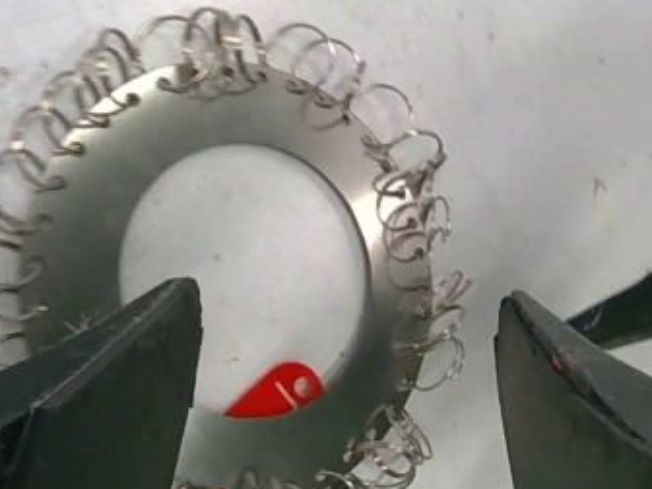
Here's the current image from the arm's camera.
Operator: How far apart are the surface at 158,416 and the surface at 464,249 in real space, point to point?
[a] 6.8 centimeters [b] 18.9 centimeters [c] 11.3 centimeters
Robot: [b]
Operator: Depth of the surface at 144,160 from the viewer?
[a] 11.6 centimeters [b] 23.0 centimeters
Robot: [b]
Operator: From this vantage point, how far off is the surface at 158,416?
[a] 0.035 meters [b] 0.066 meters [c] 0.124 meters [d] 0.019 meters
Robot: [c]
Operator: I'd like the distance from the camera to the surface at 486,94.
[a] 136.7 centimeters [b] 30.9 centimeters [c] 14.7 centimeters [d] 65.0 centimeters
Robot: [b]
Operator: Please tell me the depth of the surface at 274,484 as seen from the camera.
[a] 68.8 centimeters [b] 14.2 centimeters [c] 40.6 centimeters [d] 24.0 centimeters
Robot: [d]
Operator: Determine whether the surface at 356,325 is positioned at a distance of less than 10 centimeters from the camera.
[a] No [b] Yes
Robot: [a]
